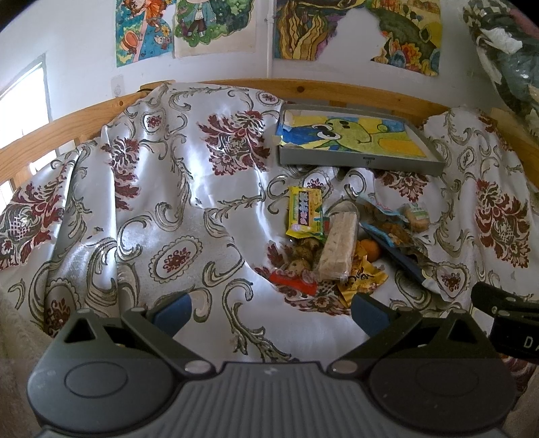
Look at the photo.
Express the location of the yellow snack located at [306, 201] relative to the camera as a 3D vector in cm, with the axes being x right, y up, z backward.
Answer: 5.4, 5.0, -39.1
